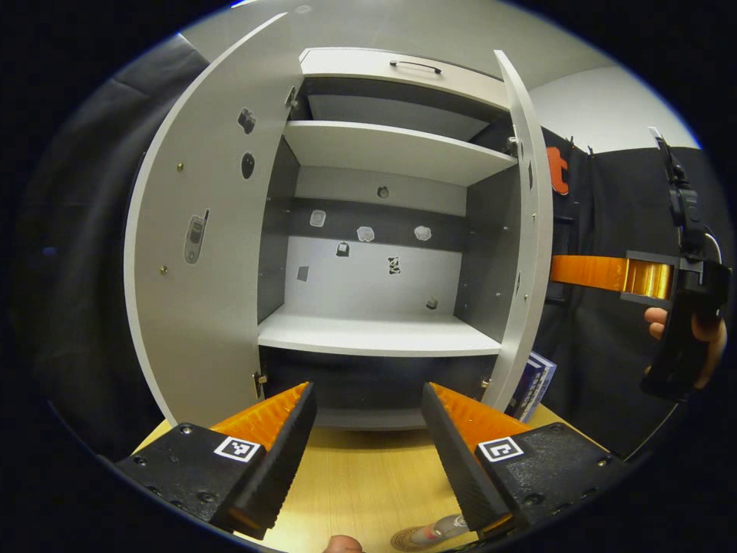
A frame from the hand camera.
* **the blue book at (533, 384) distance from lens:** 14 inches
* **the white cabinet at (379, 334) distance to camera:** 18 inches
* **the point at (424, 230) distance to camera:** 25 inches
* **the point at (189, 379) camera depth:** 7 inches
